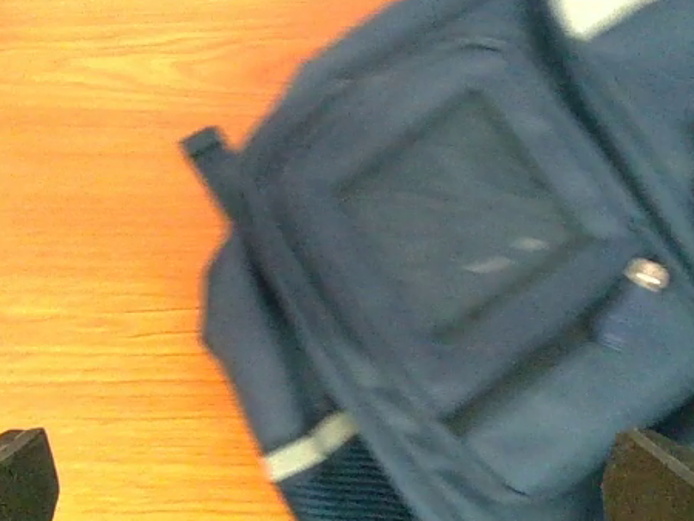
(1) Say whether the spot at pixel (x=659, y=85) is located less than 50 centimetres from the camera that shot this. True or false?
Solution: True
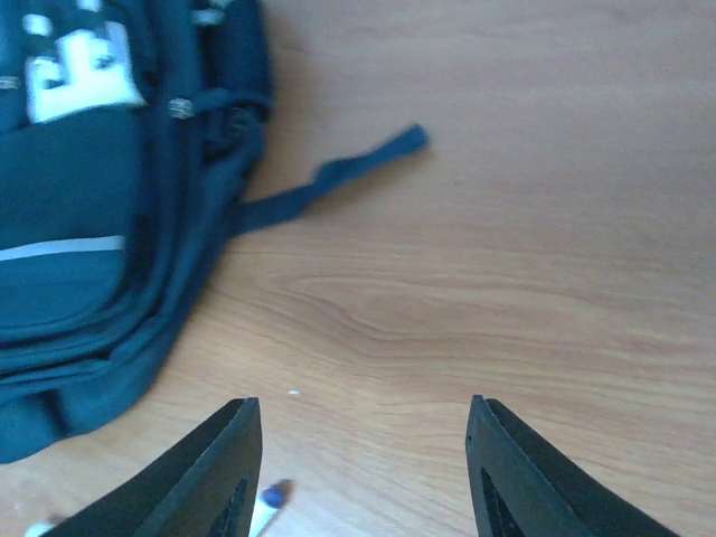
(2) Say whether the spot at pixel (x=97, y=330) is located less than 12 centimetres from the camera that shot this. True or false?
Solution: False
